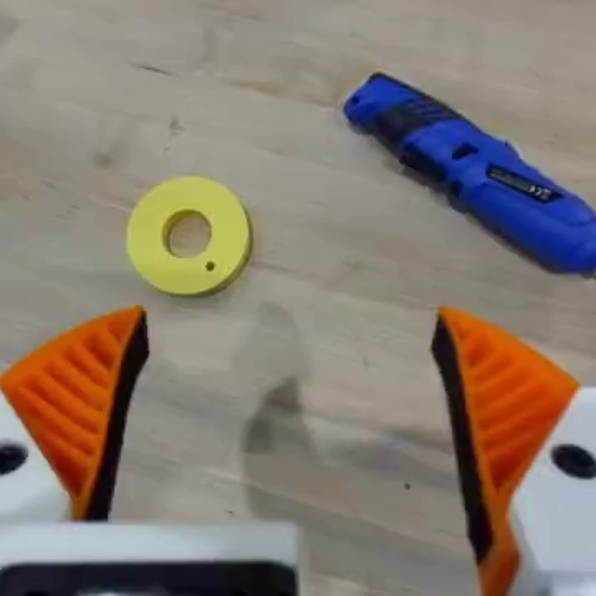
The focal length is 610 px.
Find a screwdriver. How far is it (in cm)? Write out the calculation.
Position in the image: (479, 171)
Endpoints: (471, 214), (515, 152)
Span in pixels = sqrt((515 - 471)**2 + (214 - 152)**2) = 76 px
Actual span ~ 5.0 cm
Depth = focal length * actual span / span in pixels = 610 * 5.0 / 76 = 40.1 cm
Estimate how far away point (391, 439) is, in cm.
41.1
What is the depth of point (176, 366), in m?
0.432
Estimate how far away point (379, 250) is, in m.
0.439
